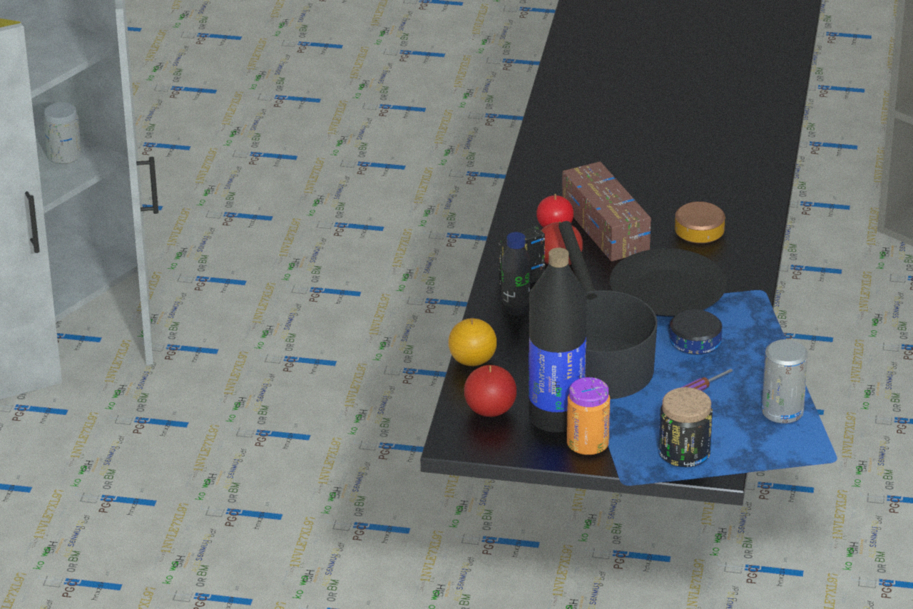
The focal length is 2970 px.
Query: How far back from the lens is the pot seen at (614, 331)?
Result: 485 centimeters.
Query: How far back from the lens is the bottle seen at (556, 341)?
Result: 456 centimeters.
Query: How far back from the lens is the point at (102, 407)?
Result: 589 centimeters.
Query: How far back from the lens is the jar seen at (588, 416)?
Result: 456 centimeters.
Query: How far back from the lens is the point at (566, 184)?
Result: 514 centimeters.
